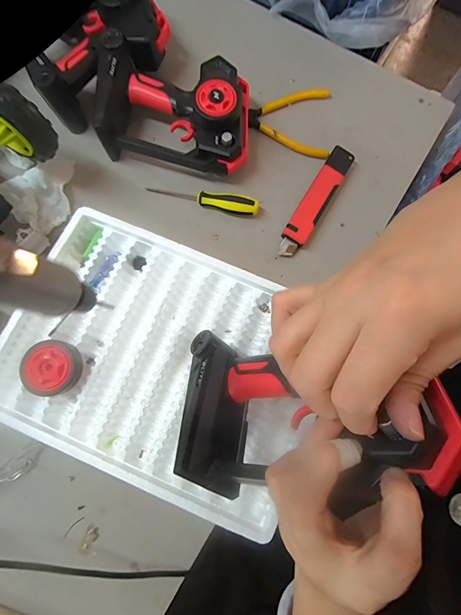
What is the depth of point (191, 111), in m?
0.379
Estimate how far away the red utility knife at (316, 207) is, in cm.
42.6
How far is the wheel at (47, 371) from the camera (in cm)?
34.4
